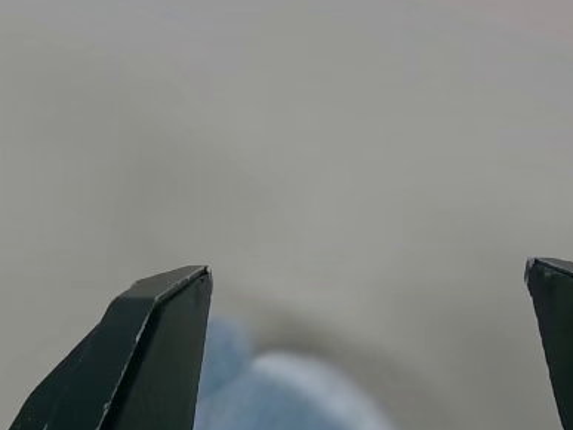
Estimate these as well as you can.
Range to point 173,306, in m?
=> 0.083m.
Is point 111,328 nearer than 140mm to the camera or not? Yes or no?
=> Yes.
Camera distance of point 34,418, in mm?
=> 63mm.
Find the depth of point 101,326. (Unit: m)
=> 0.075m.
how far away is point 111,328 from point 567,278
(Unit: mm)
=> 68mm.
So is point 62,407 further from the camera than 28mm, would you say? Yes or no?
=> Yes.
